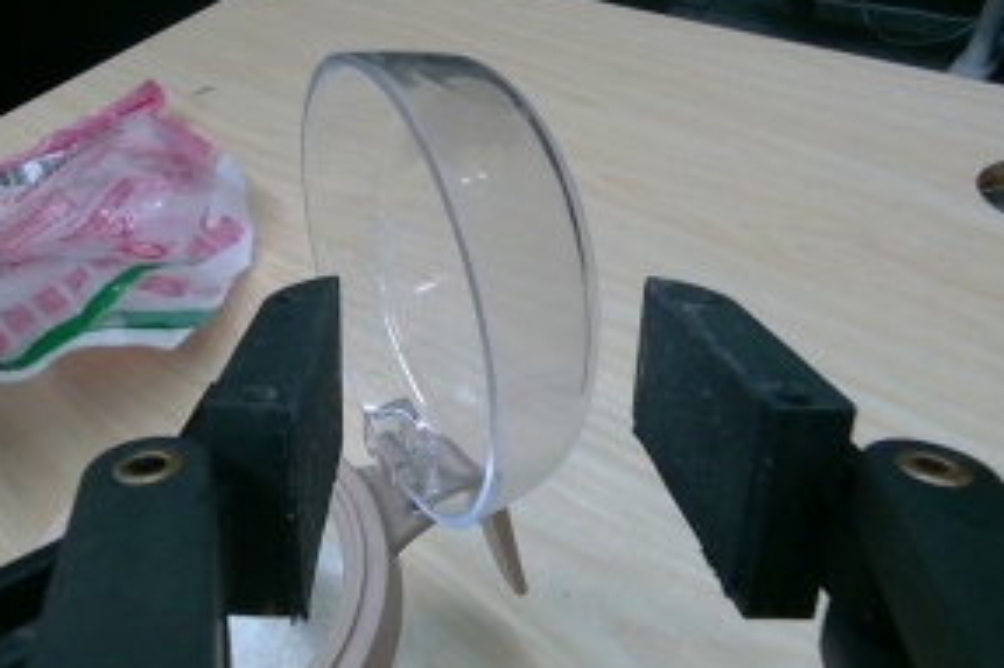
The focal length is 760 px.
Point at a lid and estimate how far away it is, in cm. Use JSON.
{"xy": [460, 379], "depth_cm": 15.5}
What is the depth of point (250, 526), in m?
0.073
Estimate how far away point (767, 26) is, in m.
1.635
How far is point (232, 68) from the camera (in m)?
0.517
